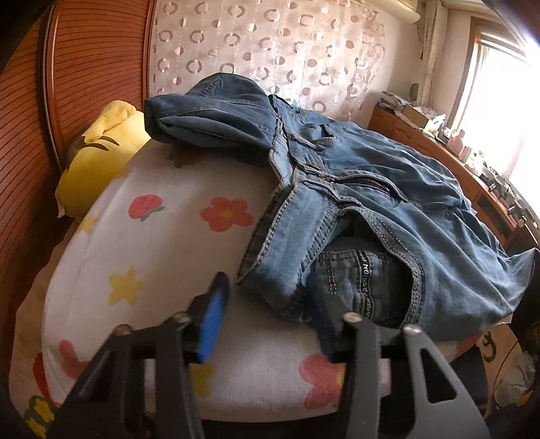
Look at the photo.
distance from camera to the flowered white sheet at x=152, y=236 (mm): 142
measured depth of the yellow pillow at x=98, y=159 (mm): 314
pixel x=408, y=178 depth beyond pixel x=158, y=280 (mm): 135
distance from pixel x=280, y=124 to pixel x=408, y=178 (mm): 208
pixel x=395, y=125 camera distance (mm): 1551
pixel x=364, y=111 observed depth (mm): 1825
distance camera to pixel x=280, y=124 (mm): 276
